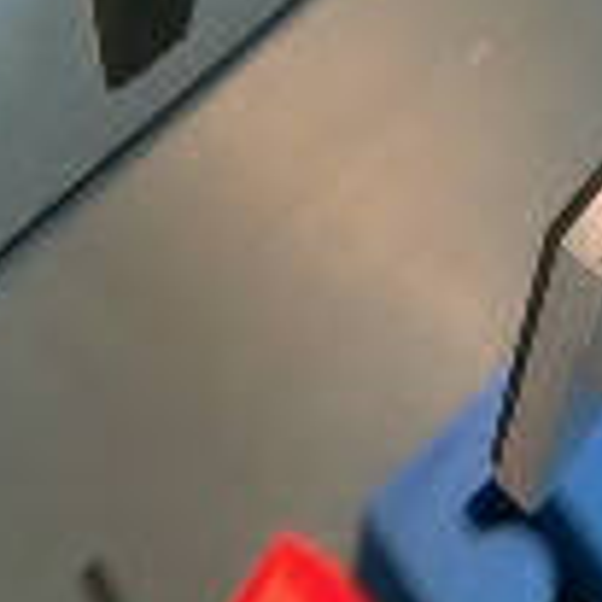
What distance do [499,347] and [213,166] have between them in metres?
0.150

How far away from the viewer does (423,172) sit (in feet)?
1.453

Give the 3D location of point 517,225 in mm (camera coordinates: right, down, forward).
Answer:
(101, -26, 431)

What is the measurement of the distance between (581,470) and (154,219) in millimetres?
211

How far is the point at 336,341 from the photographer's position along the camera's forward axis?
0.403 m

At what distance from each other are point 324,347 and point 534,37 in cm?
17.9

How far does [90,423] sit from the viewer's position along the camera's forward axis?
1.258ft

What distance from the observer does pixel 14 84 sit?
1.358 feet

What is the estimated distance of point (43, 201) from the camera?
422 mm

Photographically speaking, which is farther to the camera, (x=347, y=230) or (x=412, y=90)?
(x=412, y=90)

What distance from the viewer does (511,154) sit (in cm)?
44.8

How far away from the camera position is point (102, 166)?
441 mm

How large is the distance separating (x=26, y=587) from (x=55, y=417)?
57 millimetres

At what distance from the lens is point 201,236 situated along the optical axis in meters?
0.425

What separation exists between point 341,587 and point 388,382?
0.486 feet

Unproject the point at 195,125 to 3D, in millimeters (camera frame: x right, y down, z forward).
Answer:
(-52, -64, 453)

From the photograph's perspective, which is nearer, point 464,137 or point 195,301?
point 195,301

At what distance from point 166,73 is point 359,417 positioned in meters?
0.163

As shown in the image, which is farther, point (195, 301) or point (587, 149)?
point (587, 149)

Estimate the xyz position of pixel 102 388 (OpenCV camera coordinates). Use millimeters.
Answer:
(-86, 29, 390)

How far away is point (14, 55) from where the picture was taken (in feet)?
1.358
